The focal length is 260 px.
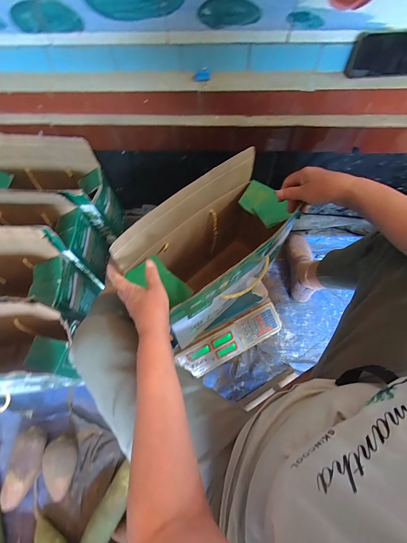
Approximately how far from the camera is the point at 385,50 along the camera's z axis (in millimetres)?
508

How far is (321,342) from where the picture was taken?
0.777m

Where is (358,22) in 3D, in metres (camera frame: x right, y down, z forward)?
(0.280, -0.449, 0.472)

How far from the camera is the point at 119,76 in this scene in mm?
567

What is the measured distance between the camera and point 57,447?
61.7cm

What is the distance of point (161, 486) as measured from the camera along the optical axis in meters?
0.235

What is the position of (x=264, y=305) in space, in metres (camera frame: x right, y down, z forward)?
(0.177, 0.098, 0.758)

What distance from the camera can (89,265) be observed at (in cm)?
72.5

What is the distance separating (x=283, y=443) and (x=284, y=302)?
56.5cm

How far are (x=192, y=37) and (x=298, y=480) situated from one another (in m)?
0.692

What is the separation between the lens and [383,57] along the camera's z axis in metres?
0.524

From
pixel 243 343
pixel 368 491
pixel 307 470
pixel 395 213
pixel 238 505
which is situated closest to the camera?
pixel 368 491

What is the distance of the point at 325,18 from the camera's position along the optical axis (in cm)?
47.9

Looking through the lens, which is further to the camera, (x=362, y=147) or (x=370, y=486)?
(x=362, y=147)

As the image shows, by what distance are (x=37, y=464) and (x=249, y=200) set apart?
783mm

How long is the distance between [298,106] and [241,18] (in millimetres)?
208

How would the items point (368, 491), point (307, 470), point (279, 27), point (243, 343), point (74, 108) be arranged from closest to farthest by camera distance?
point (368, 491), point (307, 470), point (279, 27), point (74, 108), point (243, 343)

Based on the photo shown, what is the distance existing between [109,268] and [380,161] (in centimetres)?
75.0

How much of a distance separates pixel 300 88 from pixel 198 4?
0.271 meters

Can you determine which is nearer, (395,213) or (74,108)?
(395,213)

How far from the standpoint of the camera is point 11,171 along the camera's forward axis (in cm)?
73.2

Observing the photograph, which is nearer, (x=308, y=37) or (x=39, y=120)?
(x=308, y=37)

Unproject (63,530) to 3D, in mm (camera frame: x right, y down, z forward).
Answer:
(-320, 591, 596)
